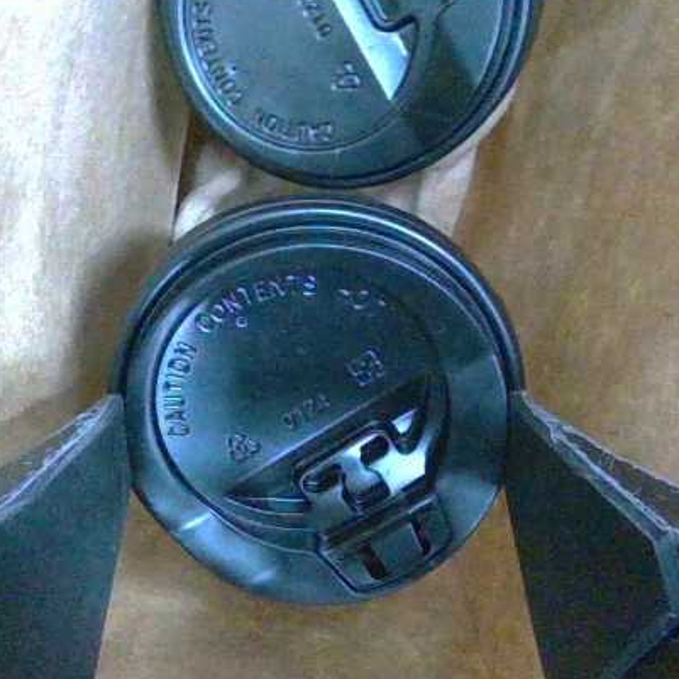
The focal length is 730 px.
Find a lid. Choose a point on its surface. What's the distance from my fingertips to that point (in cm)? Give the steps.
Where the fingertips would meet: at (318, 415), depth: about 15.0 cm
Lid: at (317, 371), depth: about 14.4 cm
Forward = object depth - fingertip depth = 14.4 - 15.0 = -0.6 cm
Right of the fingertips: about 0.0 cm
Down from the fingertips: about -0.9 cm
Distance = sqrt(forward^2 + right^2 + down^2) = sqrt((-0.6)^2 + 0.0^2 + (-0.9)^2) = 1.1 cm
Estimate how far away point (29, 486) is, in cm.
9.6
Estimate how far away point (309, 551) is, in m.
0.150
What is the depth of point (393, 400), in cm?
14.5
